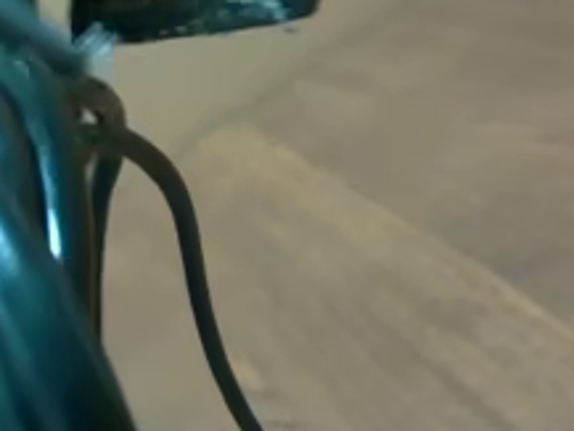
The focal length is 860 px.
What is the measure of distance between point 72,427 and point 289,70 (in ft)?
3.30

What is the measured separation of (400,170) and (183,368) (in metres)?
0.25

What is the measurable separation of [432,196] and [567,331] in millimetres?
192

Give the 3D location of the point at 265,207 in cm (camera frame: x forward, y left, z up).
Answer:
(80.5, 2.3, 0.7)

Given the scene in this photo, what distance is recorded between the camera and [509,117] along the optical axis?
75.8 cm

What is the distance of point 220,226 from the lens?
813 mm

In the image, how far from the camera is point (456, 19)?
964mm

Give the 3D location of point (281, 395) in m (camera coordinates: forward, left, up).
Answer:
(0.584, 0.006, -0.119)

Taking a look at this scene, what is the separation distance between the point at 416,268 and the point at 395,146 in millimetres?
185

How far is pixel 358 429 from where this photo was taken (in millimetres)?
531

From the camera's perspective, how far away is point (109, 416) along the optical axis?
6.7cm

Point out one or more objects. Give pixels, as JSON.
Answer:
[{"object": "gathered strands", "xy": [6, 347]}]

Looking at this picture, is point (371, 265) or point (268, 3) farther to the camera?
point (371, 265)

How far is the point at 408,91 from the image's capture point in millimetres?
877

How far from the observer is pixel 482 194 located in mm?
684

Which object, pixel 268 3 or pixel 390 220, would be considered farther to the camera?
pixel 390 220

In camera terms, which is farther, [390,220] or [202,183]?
[202,183]

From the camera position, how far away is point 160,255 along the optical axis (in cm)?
81.1
